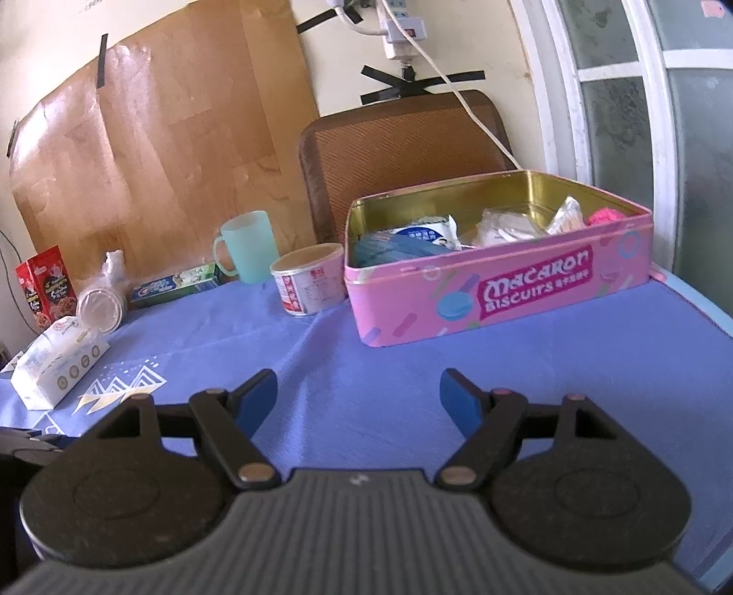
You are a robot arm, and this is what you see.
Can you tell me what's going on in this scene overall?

Black gripper parts fill the bottom of the view, facing a table with a blue surface. Various household items sit along the far side, including an open container with packets inside, a mug and some small boxes. Behind them are a brown chair back, a large brown sheet and a frosted, white-framed glass panel.

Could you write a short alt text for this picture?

A robot gripper's view of a blue-covered table holding an open tin, a mug and assorted small packages.

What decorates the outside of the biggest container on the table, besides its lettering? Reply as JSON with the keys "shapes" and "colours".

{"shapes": ["round macaron-like discs", "slanted stripes"], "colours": ["blue", "purple", "green"]}

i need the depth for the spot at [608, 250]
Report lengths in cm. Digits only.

23

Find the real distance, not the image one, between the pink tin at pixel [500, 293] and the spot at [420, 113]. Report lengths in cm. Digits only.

39

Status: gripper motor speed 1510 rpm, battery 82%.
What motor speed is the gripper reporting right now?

1510 rpm

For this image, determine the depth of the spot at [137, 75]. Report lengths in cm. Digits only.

45

